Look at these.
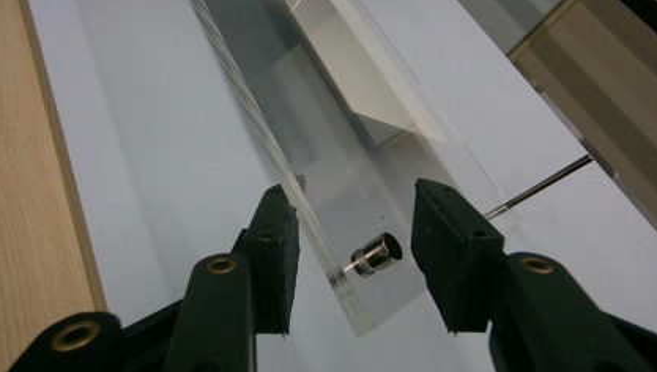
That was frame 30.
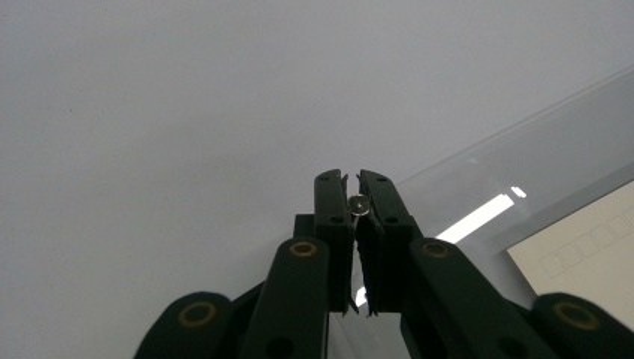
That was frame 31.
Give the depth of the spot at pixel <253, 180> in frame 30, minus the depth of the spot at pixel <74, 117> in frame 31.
3.9 cm
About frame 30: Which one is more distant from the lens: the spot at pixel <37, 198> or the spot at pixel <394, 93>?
The spot at pixel <394, 93>
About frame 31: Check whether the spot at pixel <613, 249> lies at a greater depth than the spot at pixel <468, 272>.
Yes
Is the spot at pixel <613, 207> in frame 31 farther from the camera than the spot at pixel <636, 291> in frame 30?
No
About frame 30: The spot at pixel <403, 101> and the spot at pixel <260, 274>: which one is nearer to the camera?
The spot at pixel <260, 274>
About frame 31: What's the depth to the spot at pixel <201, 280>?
13.6 cm
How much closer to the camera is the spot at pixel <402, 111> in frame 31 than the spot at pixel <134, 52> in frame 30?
3.3 cm
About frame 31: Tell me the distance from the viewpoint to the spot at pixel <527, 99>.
17.8 cm
